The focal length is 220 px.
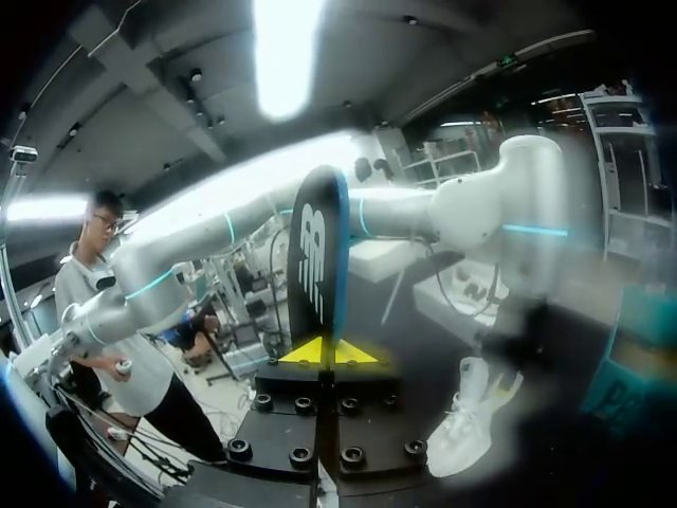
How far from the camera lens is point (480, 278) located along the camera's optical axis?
0.646m

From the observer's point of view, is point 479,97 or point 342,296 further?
point 479,97

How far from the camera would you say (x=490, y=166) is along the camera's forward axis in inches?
95.30

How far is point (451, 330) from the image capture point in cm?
59.2

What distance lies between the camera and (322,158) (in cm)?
437.6

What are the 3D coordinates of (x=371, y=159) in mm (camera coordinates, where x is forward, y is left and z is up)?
(4535, -885, 2107)

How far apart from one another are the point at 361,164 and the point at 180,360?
481.3 cm

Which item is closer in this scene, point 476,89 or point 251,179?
point 476,89

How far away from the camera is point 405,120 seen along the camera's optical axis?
414.1cm

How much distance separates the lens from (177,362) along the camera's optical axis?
7.609 feet

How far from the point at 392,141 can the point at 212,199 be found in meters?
4.178

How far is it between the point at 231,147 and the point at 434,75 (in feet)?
13.693

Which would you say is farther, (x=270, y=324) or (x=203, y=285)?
(x=270, y=324)

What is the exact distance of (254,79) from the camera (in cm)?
227.0

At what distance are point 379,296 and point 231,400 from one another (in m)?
1.622

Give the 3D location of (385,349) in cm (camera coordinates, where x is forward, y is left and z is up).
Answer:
(65.0, -17.1, -29.9)

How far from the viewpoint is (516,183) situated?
0.187m

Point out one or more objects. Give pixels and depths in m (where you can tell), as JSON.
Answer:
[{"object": "shoe", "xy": [471, 418], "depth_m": 0.217}, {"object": "insole", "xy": [318, 259]}]
